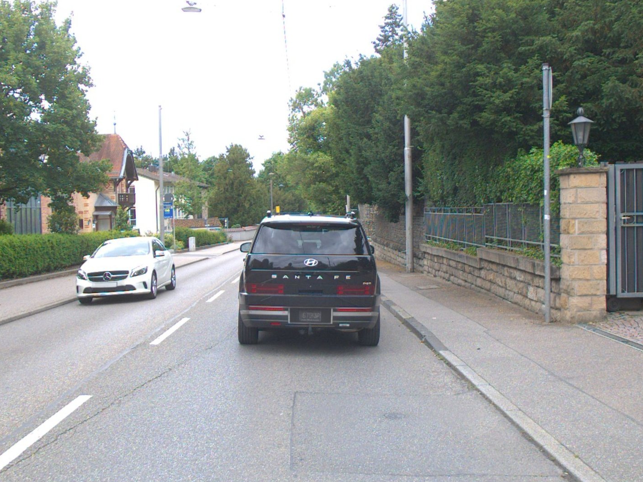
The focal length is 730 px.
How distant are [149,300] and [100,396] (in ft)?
34.3

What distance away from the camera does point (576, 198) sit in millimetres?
10387

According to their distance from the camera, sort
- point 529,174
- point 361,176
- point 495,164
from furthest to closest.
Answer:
point 361,176
point 495,164
point 529,174

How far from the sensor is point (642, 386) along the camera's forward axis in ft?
22.5

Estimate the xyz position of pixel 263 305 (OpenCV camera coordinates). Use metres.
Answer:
(-0.70, 0.74, 8.81)

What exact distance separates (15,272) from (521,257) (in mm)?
16613

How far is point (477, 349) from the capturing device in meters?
9.16

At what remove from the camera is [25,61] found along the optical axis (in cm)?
2673

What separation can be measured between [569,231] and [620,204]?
2.57ft

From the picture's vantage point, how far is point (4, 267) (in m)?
21.7

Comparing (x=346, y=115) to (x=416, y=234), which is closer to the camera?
(x=416, y=234)

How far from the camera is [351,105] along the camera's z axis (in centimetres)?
2962

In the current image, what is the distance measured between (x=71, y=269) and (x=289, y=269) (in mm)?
22166

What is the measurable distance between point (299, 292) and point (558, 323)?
13.7 feet

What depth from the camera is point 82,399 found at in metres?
6.50

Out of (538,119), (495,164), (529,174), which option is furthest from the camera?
(495,164)

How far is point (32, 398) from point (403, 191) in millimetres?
17956

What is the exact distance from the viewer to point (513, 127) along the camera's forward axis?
41.1 ft

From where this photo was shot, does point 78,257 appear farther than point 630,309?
Yes

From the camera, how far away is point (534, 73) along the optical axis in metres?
12.2

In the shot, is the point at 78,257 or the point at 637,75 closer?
the point at 637,75

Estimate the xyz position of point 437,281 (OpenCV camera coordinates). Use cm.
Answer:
(311, 102, 1986)

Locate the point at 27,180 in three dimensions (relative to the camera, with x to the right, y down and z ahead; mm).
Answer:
(-11094, -2154, 27182)
